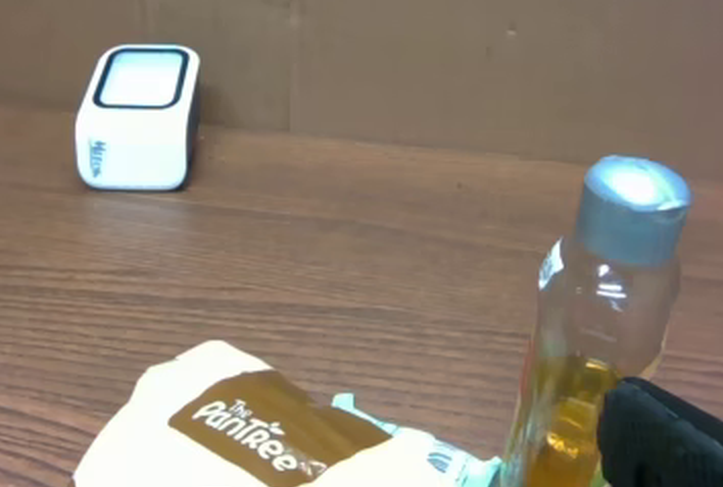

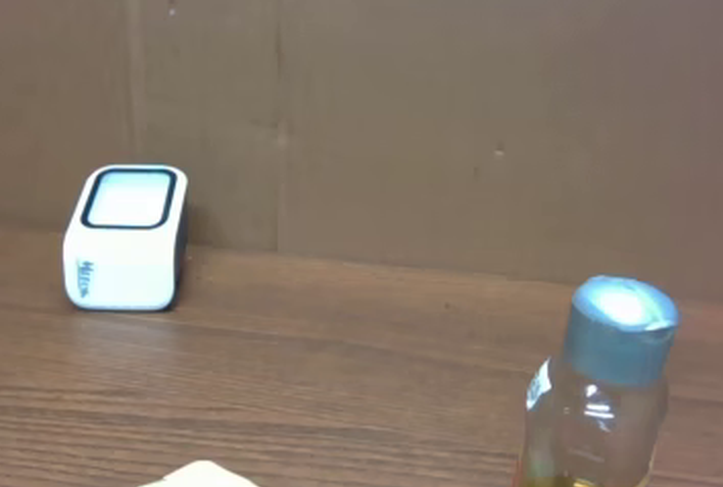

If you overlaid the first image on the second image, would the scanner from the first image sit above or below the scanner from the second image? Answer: Above
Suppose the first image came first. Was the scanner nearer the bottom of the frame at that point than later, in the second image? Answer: No
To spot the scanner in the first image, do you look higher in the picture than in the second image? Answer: Yes
